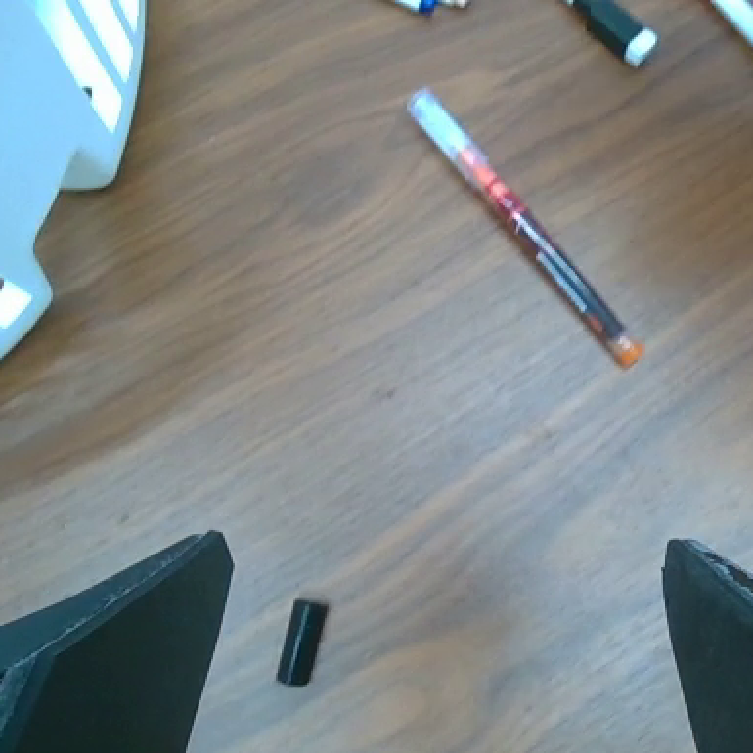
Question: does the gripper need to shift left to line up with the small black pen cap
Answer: yes

